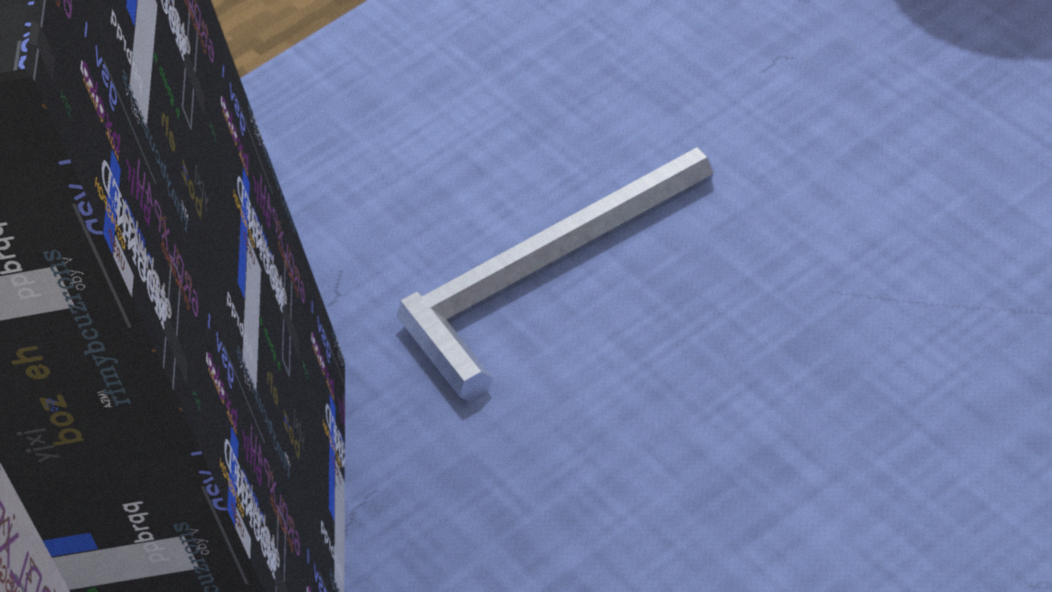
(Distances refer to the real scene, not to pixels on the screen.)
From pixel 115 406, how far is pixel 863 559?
0.137 meters

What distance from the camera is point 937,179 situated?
1.552 ft

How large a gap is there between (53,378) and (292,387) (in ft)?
0.278

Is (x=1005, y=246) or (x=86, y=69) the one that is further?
(x=1005, y=246)

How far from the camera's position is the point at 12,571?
0.252 meters

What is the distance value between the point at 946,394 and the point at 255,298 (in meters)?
0.123

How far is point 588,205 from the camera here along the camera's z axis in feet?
1.598

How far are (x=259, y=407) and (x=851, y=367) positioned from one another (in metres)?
0.113

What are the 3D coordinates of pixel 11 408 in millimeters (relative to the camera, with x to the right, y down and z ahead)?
(-70, 15, 342)

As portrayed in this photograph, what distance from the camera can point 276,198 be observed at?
432 mm

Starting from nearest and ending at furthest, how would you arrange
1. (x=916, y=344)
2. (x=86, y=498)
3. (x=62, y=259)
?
(x=62, y=259)
(x=86, y=498)
(x=916, y=344)

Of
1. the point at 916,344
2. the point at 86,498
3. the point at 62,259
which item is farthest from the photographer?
the point at 916,344

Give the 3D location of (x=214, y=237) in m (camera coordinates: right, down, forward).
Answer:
(-0.047, -0.009, 0.381)

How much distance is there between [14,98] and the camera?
0.303 metres

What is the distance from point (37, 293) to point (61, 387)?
1.8 centimetres

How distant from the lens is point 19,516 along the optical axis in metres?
0.254

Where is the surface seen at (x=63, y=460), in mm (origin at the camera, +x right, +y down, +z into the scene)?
(-64, 23, 350)

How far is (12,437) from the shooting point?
0.346 meters

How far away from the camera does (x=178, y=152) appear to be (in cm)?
36.7

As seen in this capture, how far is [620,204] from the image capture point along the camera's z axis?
47.7cm

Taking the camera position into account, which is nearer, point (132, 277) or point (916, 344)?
point (132, 277)

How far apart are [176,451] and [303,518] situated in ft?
0.205
